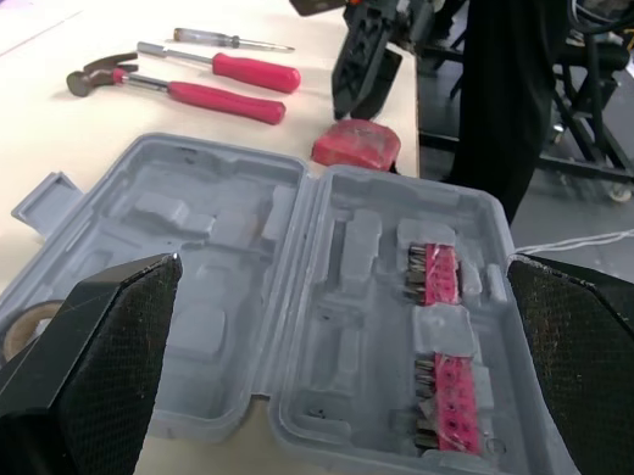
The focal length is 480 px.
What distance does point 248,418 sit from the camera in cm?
20.1

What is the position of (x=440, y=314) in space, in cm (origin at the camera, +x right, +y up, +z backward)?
(6.2, -3.9, -24.5)

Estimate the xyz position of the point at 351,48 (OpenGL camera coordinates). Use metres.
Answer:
(0.026, 0.146, -0.367)

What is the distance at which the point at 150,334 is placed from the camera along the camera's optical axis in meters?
0.083

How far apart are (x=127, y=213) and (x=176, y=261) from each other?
0.198 m

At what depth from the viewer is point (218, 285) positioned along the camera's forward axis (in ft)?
0.824

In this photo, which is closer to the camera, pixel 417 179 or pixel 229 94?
pixel 417 179

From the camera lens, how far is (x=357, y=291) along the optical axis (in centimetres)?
25.9

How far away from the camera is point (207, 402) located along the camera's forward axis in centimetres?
20.0

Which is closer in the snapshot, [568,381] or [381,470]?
[568,381]

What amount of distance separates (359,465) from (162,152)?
23.8 centimetres

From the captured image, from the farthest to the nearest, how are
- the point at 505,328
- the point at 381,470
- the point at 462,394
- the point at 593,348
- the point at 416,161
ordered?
the point at 416,161
the point at 505,328
the point at 462,394
the point at 381,470
the point at 593,348

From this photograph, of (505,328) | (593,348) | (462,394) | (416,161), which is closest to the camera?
(593,348)

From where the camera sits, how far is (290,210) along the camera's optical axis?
0.962 ft

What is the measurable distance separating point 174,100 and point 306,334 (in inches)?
10.79

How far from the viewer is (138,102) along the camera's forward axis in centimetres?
40.1

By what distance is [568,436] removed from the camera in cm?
8.2

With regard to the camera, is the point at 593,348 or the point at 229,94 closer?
the point at 593,348

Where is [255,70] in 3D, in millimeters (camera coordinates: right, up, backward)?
(-59, 159, -452)

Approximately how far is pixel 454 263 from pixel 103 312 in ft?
0.777

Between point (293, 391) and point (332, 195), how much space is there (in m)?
0.148

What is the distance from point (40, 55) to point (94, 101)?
0.113m

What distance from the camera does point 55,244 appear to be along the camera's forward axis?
0.242 m
